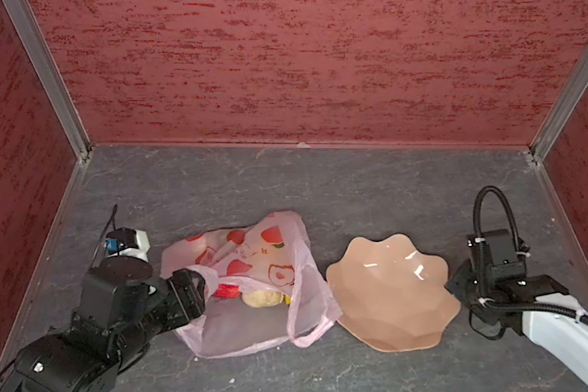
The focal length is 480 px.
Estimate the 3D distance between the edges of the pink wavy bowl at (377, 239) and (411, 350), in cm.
22.7
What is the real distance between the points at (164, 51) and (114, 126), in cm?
28.6
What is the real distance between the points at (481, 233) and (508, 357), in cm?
33.9
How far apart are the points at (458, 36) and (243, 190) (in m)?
0.587
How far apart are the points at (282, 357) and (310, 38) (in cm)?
65.2
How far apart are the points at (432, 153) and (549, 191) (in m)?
0.309
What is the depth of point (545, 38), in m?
1.032
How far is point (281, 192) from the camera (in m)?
1.150
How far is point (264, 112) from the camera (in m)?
1.187
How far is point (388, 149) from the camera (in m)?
1.254
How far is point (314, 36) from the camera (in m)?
1.015
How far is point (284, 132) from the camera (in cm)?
124.6
